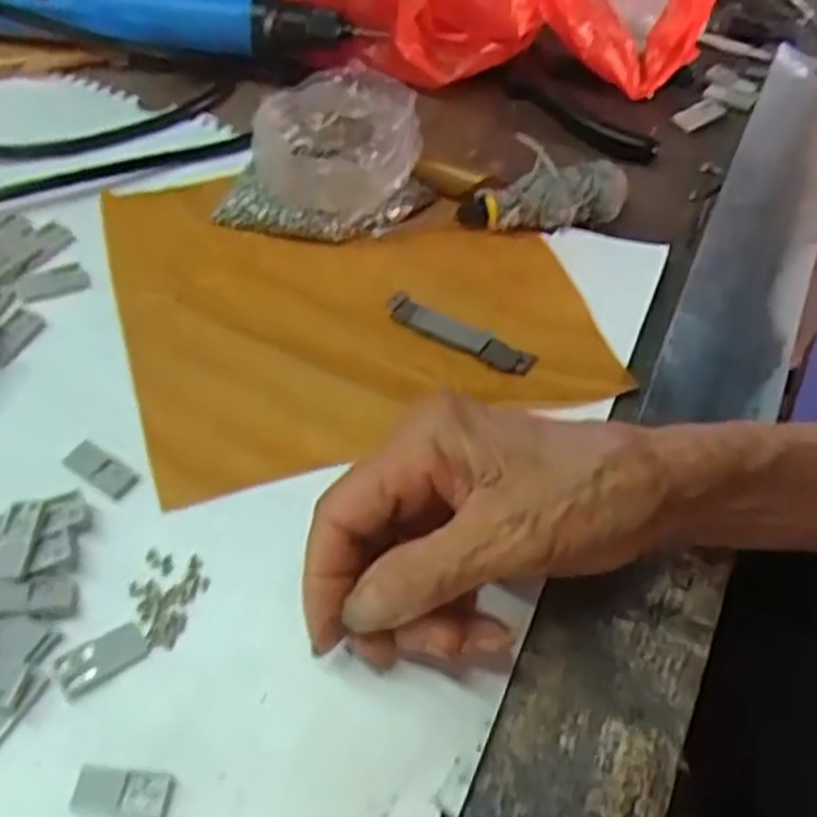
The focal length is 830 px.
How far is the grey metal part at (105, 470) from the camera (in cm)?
31.4
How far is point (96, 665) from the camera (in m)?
0.27
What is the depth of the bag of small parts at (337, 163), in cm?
38.9
